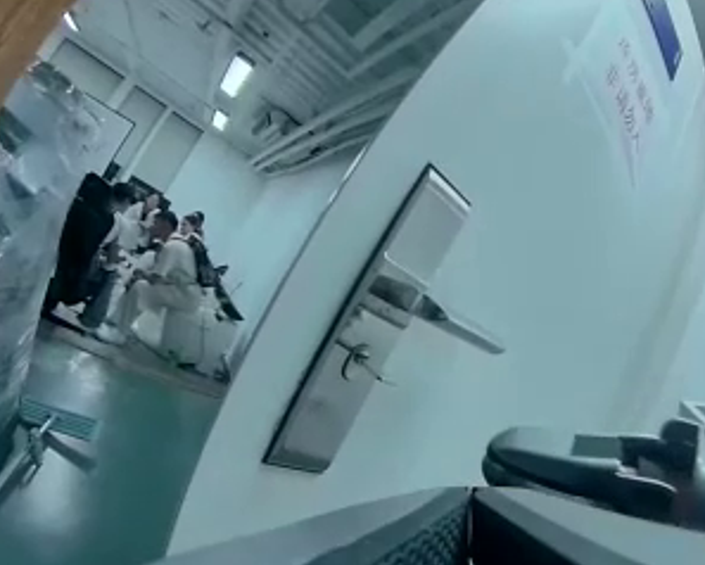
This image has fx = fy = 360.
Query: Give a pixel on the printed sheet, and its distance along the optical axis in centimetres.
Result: (627, 81), 46 centimetres
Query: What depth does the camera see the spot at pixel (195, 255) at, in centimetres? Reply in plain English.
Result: Looks like 357 centimetres.
